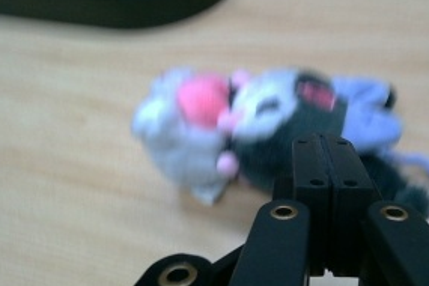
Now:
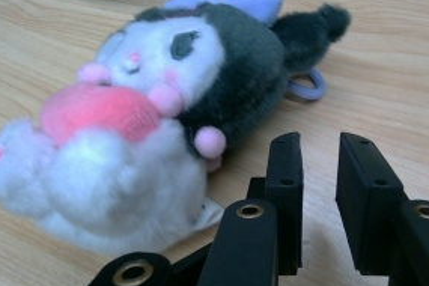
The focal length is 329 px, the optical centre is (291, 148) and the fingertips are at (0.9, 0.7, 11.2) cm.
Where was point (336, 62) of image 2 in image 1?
[294, 53]
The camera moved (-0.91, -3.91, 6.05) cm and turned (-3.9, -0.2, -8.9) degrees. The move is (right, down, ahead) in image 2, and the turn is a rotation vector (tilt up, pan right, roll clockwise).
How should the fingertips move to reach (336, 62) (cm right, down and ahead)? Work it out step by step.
Match in image 1: (294, 53)
Lens distortion: small
Corrected for the turn = (294, 53) rotated by (3.9, 0.2, 8.9) degrees = (312, 30)
Shift in y = 30 - 62 = -32 px
Pixels from centre = 30 - 148 = -118 px
Depth = (focal length * move down - pixels from centre * move ahead) / shift = (329 * (-3.91) - (-118) * 6.05) / (-32) = (-1286.39 - (-713.9)) / (-32) = -572.49 / (-32) = 17.9 cm
Right of the camera = (x - centre x) * depth / focal length = (336 - 291) * 17.9 / 329 = 2.4 cm
Down from the camera = (y - centre y) * depth / focal length = (62 - 148) * 17.9 / 329 = -4.7 cm
From the fingertips = (right, down, depth) - fingertips = (2.4, -4.7, 17.9) - (0.9, 0.7, 11.2) = (1.5, -5.4, 6.7) cm
Between the fingers? no
